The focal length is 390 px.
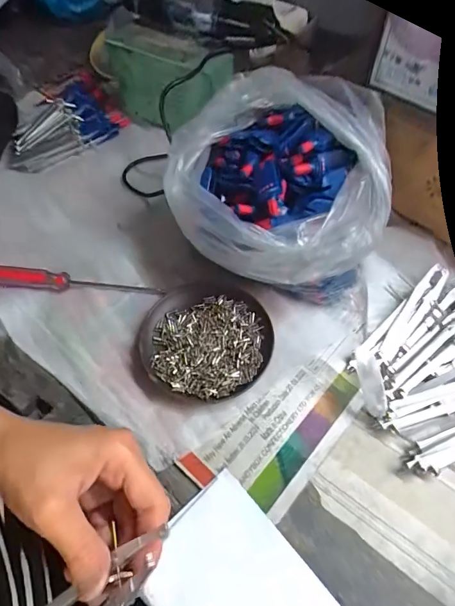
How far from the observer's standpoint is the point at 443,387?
32.3 cm

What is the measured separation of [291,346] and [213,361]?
0.074 m

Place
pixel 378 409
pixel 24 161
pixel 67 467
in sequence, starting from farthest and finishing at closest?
1. pixel 24 161
2. pixel 378 409
3. pixel 67 467

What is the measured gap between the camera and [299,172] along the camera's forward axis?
1.122ft

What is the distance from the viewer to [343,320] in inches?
14.93

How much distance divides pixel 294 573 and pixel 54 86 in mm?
726

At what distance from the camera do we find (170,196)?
379 mm

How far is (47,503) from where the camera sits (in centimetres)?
20.5

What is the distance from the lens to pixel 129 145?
53.4 centimetres

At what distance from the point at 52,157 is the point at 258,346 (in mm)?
377

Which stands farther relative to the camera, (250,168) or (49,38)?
(49,38)

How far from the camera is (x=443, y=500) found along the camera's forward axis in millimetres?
296

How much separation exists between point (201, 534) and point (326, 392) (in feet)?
0.495

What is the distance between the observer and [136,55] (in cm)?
47.8

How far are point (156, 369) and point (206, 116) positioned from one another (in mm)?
238

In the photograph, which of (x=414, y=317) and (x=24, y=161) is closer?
(x=414, y=317)

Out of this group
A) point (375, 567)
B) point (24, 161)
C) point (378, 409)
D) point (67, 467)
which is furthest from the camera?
point (24, 161)

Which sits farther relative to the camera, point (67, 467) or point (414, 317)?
point (414, 317)

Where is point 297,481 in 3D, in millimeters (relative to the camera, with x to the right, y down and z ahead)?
(54, 139, 306)

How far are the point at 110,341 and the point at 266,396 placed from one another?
155 millimetres

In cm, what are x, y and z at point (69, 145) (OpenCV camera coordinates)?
(-20.6, -20.5, 51.3)

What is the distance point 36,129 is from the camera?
1.733ft

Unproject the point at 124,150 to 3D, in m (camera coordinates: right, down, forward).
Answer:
(-0.139, -0.206, 0.531)
